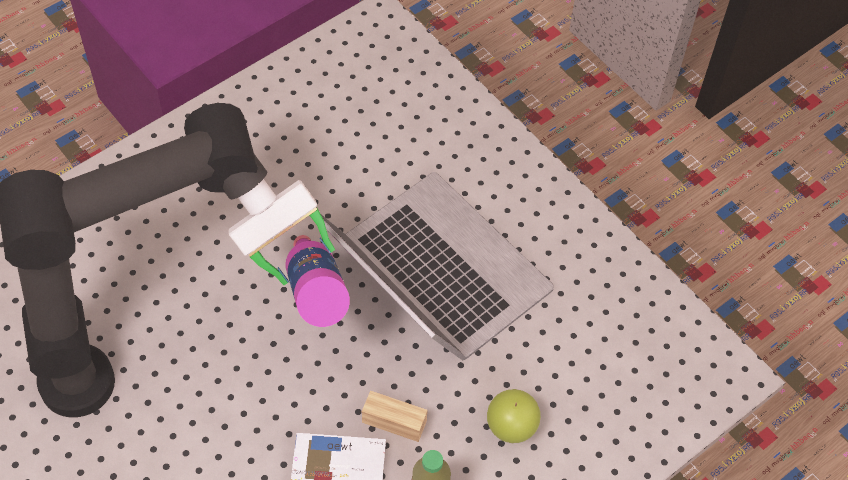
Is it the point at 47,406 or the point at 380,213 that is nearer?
the point at 47,406

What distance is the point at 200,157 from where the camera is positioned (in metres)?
1.933

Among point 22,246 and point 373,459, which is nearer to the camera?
point 22,246

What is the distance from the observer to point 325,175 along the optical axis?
7.909ft

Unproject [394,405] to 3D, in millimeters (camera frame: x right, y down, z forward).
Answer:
(-46, 260, 2134)

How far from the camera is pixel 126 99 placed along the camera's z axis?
10.798 feet

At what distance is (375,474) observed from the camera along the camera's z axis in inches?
82.73

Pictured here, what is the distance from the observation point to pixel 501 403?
2109 millimetres

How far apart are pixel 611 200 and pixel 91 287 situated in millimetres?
1542

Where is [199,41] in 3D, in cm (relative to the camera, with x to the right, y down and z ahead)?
(-50.8, -44.9, 307.5)

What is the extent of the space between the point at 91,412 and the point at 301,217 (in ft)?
1.558

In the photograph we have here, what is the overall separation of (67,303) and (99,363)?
0.267 m

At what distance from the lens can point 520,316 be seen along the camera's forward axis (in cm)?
227.0

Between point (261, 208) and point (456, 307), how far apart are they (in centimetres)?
41.9

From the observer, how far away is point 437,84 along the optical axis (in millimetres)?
2524

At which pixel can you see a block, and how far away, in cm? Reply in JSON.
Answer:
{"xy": [394, 416], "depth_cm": 212.4}

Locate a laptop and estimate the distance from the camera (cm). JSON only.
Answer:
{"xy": [445, 265], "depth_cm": 230.6}

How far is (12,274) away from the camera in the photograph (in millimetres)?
2289

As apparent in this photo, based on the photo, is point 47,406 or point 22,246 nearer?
point 22,246
